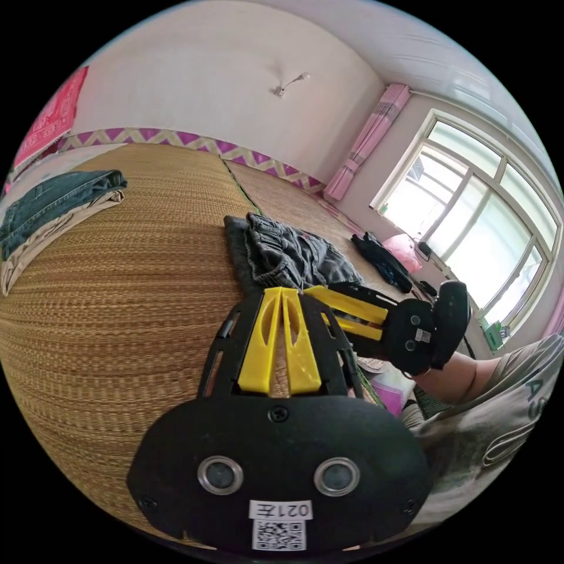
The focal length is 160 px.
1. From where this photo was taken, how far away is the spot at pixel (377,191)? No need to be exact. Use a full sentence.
The spot at pixel (377,191) is at a depth of 7 ft.
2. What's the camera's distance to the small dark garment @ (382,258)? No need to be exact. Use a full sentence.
In this image, the depth of the small dark garment @ (382,258) is roughly 3 ft.
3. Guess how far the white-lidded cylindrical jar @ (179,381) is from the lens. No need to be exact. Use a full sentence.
I don't see any white-lidded cylindrical jar in this image.
